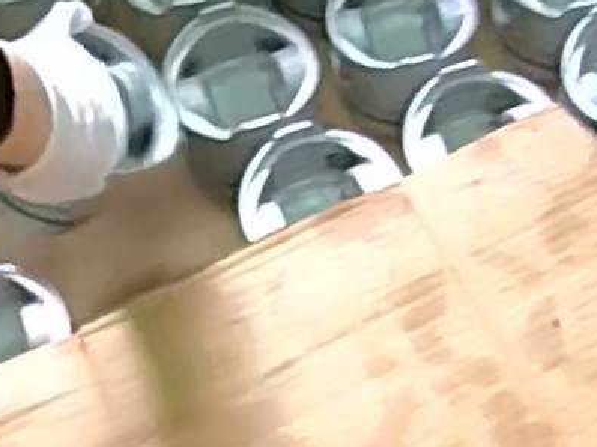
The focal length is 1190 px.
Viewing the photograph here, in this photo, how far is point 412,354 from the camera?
674mm

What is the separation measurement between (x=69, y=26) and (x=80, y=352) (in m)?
0.186

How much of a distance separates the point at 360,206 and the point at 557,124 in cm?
13.9

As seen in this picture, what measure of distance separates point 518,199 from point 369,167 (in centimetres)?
10.5

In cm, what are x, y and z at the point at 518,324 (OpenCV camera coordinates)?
(12.5, 5.8, 67.6)

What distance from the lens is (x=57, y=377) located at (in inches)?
27.42

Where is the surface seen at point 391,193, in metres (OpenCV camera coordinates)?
(0.058, -0.019, 0.735)

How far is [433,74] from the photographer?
2.595 feet

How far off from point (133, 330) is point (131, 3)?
0.256 meters

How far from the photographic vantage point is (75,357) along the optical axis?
702mm

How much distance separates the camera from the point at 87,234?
848 millimetres

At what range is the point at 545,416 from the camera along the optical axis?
0.647 metres

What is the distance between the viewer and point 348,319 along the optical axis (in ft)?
2.264

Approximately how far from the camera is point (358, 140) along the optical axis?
0.775 metres

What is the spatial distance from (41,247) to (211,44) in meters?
0.187

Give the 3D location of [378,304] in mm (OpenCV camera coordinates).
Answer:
(46, 47, 692)

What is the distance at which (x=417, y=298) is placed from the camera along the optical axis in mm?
692

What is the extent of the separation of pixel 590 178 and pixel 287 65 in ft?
0.753
